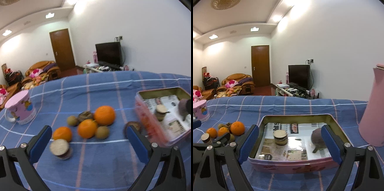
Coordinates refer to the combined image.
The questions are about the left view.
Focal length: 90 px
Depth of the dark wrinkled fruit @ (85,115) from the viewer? approximately 19.9 cm
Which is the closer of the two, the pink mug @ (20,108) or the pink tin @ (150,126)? the pink tin
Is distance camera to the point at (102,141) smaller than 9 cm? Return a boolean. false
